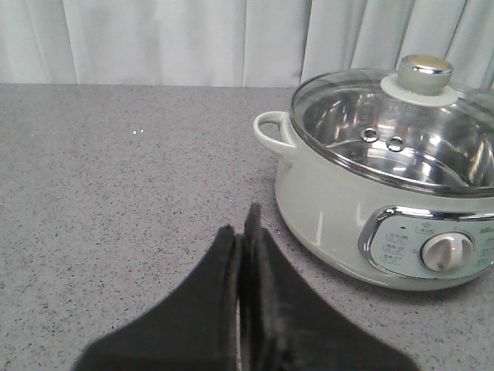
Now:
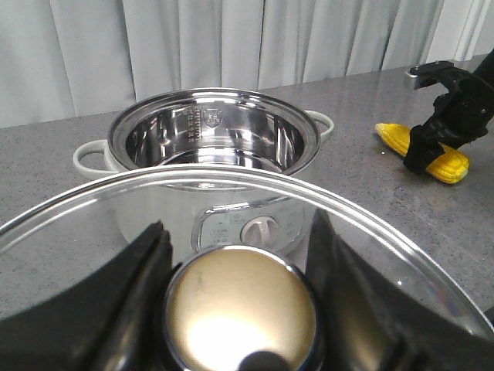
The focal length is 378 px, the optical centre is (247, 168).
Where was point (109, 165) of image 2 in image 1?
[286, 137]
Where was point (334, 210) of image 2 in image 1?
out of view
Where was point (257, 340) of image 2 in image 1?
out of view
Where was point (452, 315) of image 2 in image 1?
out of view
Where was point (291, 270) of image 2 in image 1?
moved
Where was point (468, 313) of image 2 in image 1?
out of view
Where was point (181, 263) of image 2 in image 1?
moved
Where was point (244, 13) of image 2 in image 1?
[444, 1]
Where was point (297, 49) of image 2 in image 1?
out of view
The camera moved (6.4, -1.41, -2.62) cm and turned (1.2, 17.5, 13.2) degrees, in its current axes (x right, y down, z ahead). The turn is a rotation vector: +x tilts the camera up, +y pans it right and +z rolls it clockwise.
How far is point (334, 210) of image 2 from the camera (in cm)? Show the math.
In image 1: out of view, so can't triangulate
Depth ≈ 18.1 cm
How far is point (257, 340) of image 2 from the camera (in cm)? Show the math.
In image 1: out of view, so can't triangulate
Depth ≈ 8.5 cm
